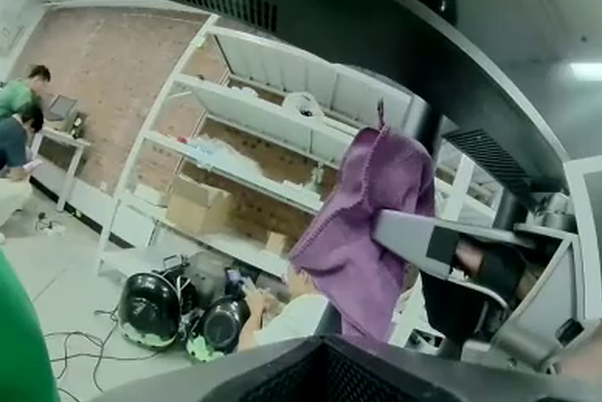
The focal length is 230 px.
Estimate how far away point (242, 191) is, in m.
1.850
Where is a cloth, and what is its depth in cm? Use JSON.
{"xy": [360, 227], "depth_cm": 17.1}
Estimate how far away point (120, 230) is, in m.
1.776
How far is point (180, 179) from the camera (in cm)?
105.6
